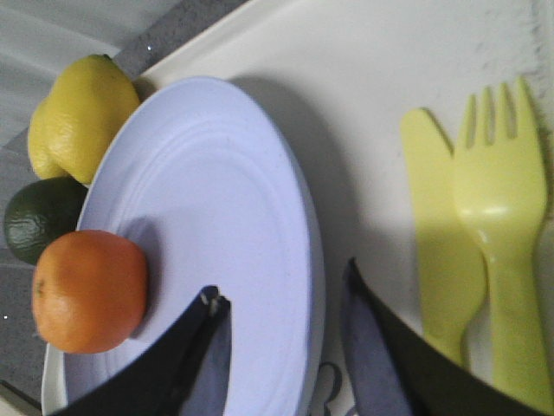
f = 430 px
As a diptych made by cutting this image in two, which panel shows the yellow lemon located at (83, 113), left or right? left
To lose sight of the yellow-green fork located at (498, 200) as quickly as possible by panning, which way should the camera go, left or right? left
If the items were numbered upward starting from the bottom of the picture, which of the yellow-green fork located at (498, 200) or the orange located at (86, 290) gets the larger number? the yellow-green fork
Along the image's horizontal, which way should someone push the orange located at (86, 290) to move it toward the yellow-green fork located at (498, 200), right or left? right
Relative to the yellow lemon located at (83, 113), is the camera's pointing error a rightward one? yes
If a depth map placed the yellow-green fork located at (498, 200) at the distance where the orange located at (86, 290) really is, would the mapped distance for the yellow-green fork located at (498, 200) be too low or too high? too high
